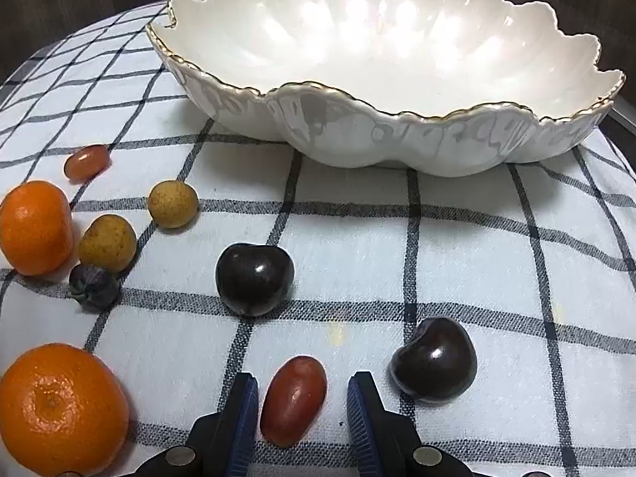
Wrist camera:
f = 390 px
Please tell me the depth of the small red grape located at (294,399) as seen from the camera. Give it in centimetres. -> Its depth is about 11.3 cm.
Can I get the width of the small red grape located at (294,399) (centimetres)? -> It's about 1.8 cm across.
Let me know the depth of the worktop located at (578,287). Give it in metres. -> Maybe 0.142 m.
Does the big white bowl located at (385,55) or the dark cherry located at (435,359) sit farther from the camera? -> The big white bowl, by depth.
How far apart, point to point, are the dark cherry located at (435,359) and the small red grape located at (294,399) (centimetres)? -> Close to 4.5 cm.
